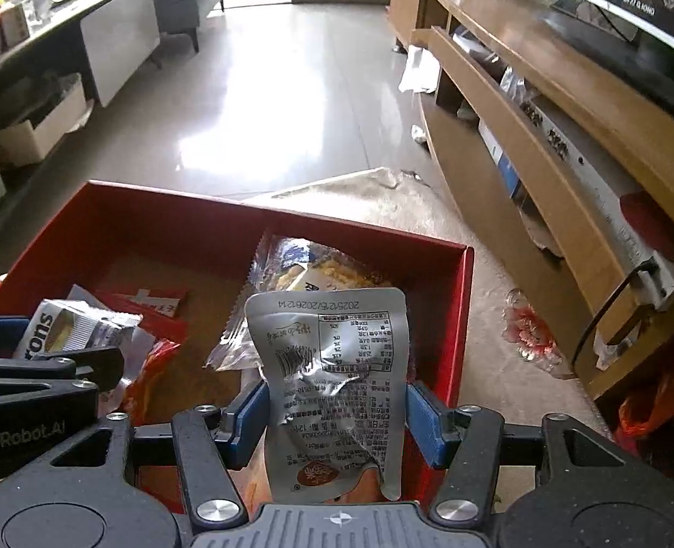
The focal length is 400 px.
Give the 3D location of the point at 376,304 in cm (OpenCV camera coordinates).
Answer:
(1.5, 1.1, 15.0)

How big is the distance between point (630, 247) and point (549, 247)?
26.5 centimetres

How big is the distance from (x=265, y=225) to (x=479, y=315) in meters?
0.159

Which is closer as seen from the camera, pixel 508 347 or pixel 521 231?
pixel 508 347

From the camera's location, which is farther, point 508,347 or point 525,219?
point 525,219

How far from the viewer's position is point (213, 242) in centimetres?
27.1

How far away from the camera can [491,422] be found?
0.085 meters

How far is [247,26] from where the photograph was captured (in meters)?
1.726

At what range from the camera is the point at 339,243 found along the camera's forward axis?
24.1 cm

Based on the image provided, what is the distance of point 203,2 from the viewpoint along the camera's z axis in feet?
4.435

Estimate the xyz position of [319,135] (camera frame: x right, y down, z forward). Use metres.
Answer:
(-0.045, -0.351, 0.983)

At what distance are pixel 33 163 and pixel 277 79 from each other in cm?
82.3

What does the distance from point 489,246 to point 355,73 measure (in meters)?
0.981

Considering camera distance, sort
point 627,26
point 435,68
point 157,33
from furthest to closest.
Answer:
point 157,33, point 435,68, point 627,26

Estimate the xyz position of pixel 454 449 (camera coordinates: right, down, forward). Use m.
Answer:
(0.029, 0.042, 0.089)

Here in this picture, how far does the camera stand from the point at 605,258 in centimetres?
28.3

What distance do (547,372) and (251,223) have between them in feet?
0.724

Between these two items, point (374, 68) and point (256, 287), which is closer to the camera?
point (256, 287)

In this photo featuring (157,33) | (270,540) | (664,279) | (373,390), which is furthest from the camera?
(157,33)

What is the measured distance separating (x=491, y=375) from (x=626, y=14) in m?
0.604

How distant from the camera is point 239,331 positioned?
185 millimetres

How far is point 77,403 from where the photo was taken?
88 millimetres

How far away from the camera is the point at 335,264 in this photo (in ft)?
0.692
